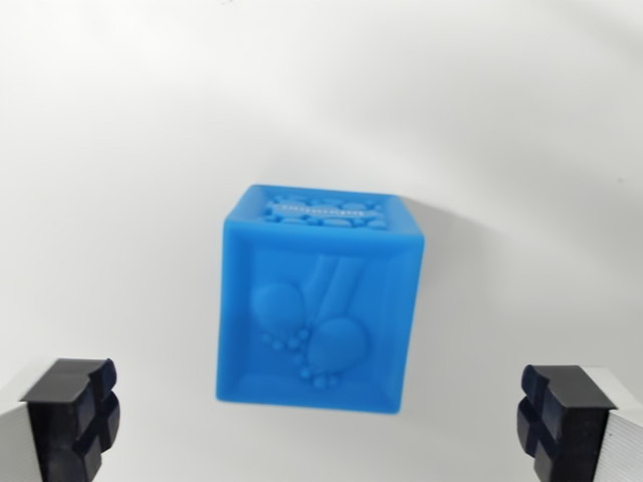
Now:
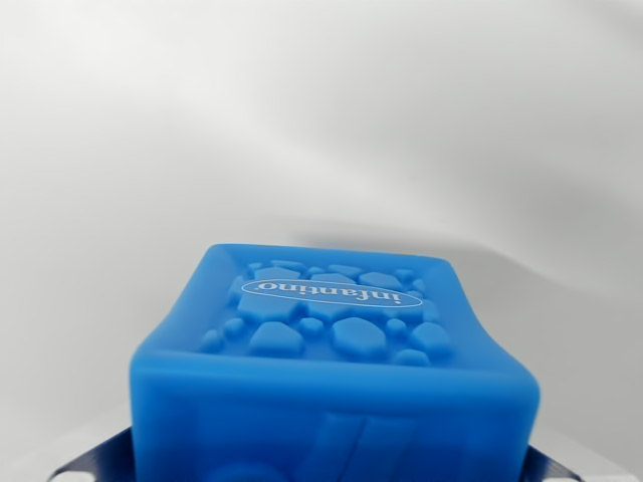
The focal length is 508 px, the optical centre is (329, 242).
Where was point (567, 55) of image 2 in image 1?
[511, 58]
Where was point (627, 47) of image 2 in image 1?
[557, 51]
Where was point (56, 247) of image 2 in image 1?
[118, 207]
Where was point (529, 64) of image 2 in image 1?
[483, 65]
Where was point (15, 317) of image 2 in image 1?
[84, 263]
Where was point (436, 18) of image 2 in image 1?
[411, 30]
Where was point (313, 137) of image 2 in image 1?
[318, 120]
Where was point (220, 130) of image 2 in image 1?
[247, 115]
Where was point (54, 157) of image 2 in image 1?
[119, 135]
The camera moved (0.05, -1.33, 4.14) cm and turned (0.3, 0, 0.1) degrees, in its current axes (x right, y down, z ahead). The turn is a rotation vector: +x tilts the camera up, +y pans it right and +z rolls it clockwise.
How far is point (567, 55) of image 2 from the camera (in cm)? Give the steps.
In image 1: (511, 58)
Lens distortion: small
Corrected for the turn = (511, 58) rotated by (-0.3, 0, -0.1) degrees = (510, 61)
Shift in x = 510 − 567 = -57 px
Pixels from centre = 510 − 329 = 181 px
Depth = (focal length × move right − pixels from centre × move ahead) / shift = (508 × 0.05 − 181 × 4.14) / (-57) = (25.4 − 749.34) / (-57) = -723.94 / (-57) = 12.7 cm
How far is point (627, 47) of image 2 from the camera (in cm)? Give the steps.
In image 1: (557, 51)
Lens distortion: small
Corrected for the turn = (557, 51) rotated by (-0.3, 0, -0.1) degrees = (556, 54)
Shift in x = 556 − 627 = -71 px
Pixels from centre = 556 − 329 = 227 px
Depth = (focal length × move right − pixels from centre × move ahead) / shift = (508 × 0.05 − 227 × 4.14) / (-71) = (25.4 − 939.78) / (-71) = -914.38 / (-71) = 12.9 cm
